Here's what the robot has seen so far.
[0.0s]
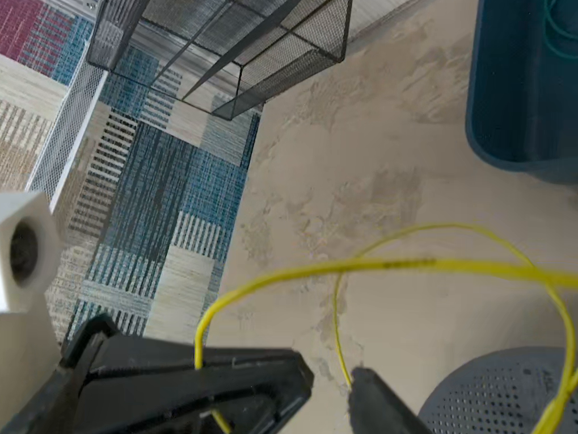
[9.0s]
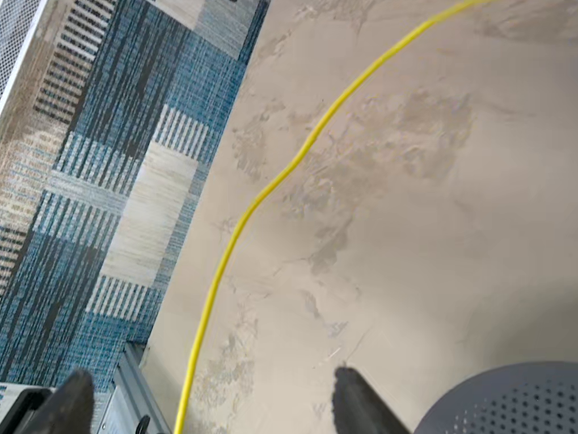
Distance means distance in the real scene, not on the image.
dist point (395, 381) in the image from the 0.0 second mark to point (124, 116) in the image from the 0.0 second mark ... 64.2cm
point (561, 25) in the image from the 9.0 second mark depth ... 33.7cm
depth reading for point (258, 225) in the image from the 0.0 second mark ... 71.7cm
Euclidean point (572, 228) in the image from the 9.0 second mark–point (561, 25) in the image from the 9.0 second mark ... 15.4cm
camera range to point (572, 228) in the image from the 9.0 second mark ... 30.2cm
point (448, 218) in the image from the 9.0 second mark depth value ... 36.1cm
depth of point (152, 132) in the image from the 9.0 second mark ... 67.6cm
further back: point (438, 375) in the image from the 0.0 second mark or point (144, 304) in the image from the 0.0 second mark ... point (144, 304) in the image from the 0.0 second mark
